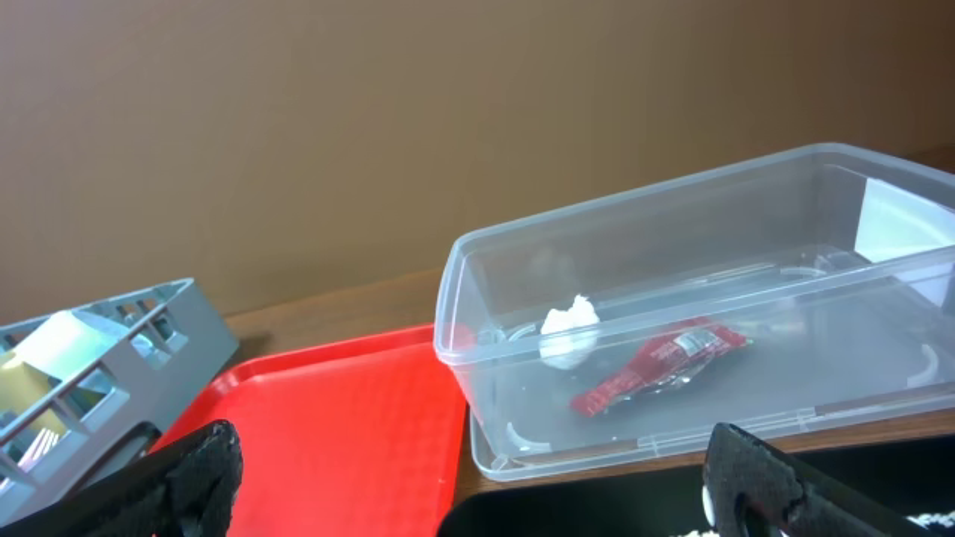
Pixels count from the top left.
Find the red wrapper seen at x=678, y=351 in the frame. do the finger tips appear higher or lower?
lower
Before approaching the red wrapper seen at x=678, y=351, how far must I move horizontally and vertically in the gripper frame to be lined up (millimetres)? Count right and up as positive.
(144, -126)
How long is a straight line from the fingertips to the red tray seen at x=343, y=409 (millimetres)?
363
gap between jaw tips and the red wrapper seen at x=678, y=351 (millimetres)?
289
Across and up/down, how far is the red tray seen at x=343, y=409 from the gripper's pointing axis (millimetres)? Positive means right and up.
(-116, -221)
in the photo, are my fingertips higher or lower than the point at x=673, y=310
lower
